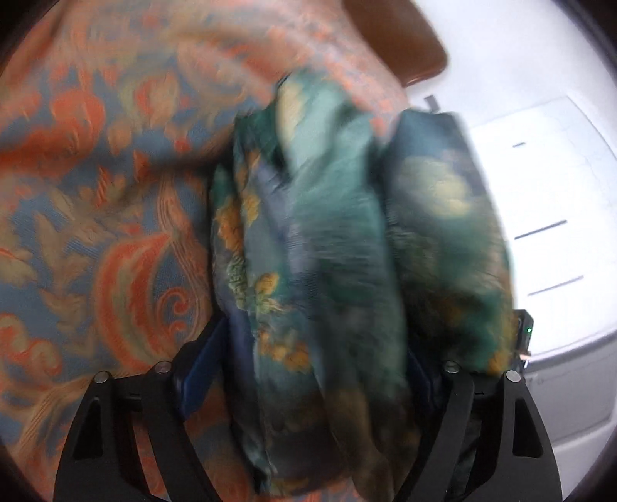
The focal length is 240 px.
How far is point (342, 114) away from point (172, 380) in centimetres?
12.1

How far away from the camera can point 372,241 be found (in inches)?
3.24

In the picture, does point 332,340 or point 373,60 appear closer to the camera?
point 332,340

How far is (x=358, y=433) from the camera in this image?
2.58 inches

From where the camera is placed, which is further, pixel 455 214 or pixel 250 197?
pixel 250 197

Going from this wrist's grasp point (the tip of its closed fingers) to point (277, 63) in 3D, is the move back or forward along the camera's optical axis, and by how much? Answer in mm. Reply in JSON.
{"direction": "forward", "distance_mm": 41}

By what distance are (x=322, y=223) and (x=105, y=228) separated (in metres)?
0.087

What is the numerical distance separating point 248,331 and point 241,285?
0.067 feet

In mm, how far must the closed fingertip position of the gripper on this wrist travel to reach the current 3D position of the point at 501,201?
2036

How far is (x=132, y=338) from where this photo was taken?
7.0 cm

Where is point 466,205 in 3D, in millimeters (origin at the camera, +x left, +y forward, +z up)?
(-60, 73, 19)

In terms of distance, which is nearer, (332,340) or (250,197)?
(332,340)

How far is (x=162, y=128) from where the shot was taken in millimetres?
90

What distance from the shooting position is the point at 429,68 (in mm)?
1167

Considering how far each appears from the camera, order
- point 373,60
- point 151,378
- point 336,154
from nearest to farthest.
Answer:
point 151,378, point 336,154, point 373,60

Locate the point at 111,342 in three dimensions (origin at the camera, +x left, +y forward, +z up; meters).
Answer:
(0.075, 0.063, -0.033)

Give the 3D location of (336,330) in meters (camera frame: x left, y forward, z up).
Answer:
(-0.010, 0.079, -0.026)

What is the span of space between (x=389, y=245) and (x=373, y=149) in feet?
0.136

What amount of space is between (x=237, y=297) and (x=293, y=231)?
4.0 cm

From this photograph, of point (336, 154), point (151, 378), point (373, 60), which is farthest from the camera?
point (373, 60)

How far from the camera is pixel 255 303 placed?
0.093 meters

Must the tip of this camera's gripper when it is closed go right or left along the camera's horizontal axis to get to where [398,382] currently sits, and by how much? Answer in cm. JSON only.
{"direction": "right", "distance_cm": 3.4}

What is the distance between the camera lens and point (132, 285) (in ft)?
0.247

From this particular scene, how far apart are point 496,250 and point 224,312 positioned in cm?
11.6

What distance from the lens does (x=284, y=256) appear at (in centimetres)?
8.9

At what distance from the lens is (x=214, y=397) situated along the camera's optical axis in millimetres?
93

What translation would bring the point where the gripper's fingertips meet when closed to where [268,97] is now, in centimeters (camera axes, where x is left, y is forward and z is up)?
(2.9, 2.5, 16.0)
